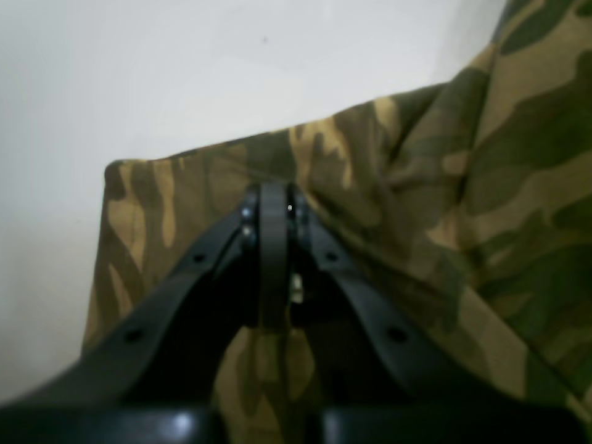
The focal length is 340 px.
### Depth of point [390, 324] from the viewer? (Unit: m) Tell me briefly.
From where the picture was taken, point [390, 324] is about 0.067 metres away.

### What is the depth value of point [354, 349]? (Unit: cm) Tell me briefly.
From where the picture was taken, point [354, 349] is about 6.9 centimetres away.

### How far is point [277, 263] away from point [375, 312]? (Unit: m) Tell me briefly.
distance from point [277, 263] to point [375, 312] is roughly 0.034 metres

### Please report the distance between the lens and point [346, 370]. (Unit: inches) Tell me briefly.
Point [346, 370] sits 2.9 inches from the camera.

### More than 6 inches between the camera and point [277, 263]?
no

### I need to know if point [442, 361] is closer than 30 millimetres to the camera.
no

